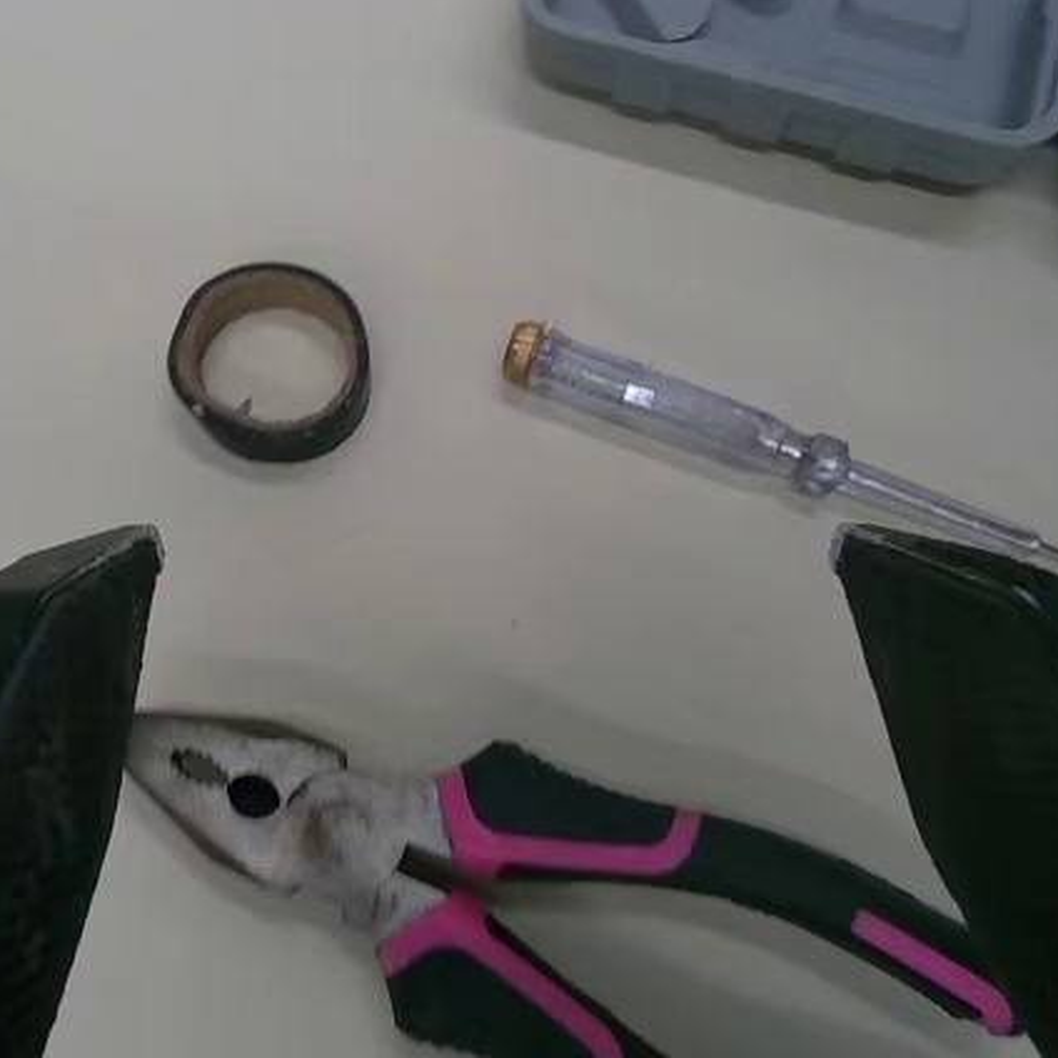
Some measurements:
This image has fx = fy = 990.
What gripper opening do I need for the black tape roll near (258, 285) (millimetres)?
40 millimetres
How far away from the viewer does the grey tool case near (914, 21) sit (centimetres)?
22.5 centimetres
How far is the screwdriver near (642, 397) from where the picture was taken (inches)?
7.9 inches
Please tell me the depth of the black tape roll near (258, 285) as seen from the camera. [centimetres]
20.7 centimetres
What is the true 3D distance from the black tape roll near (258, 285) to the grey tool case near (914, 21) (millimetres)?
163 millimetres
